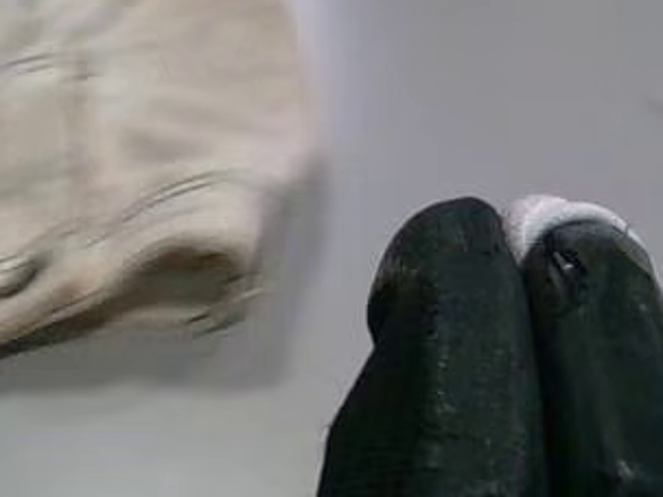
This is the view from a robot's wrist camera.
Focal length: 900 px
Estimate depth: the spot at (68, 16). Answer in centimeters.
I'd say 44.8 cm.
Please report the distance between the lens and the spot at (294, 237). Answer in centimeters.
About 32.1 cm from the camera.
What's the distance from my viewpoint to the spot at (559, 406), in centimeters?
Estimated at 6.6 cm.
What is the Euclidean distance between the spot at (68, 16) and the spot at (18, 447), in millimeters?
Somewhere around 262 mm.
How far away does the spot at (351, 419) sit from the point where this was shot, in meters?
Roughly 0.070 m from the viewpoint.
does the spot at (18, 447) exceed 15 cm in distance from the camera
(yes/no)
yes
